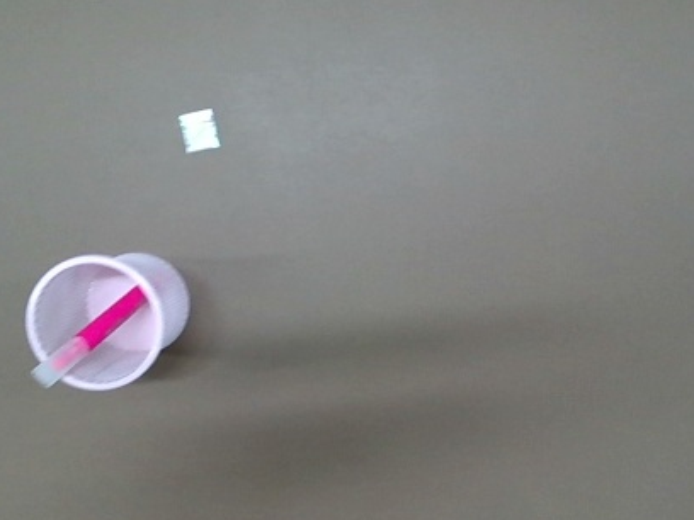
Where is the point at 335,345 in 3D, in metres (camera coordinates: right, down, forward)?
(-0.009, 0.070, 0.530)

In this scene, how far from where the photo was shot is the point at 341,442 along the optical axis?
537 millimetres

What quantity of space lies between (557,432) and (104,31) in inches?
18.84

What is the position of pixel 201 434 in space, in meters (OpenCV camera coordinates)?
(-0.120, 0.144, 0.534)

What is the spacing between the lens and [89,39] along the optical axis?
1.654ft

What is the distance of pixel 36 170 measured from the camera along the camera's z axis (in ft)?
1.679

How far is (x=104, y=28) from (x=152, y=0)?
4.1 cm

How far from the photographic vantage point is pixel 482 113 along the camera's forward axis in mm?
517

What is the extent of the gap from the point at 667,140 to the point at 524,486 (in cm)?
30.3

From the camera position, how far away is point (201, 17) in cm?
50.5

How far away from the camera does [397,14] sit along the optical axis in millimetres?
509

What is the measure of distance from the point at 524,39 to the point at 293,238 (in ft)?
0.764

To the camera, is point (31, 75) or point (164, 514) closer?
point (31, 75)

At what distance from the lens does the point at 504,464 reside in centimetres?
54.3

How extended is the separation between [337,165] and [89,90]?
0.198m

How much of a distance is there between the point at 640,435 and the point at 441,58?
0.348 m

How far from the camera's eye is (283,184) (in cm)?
51.8

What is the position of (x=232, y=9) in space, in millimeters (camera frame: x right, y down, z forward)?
(-86, -188, 505)

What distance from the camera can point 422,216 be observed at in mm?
523
